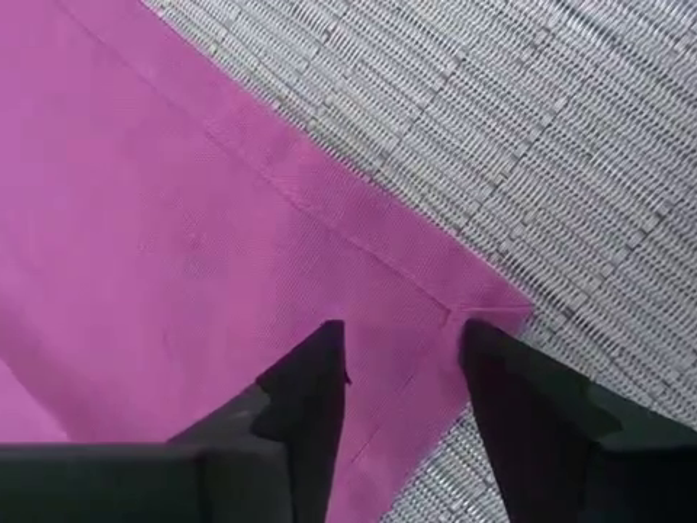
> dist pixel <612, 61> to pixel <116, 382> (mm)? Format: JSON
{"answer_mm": 156}
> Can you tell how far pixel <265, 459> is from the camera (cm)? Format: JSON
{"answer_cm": 4.6}
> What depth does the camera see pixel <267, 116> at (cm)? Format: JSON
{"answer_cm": 12.5}
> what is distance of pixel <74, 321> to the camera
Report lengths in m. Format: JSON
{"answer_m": 0.152}
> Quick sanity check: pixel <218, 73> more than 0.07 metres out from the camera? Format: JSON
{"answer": true}
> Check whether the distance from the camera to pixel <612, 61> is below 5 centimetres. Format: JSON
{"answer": false}
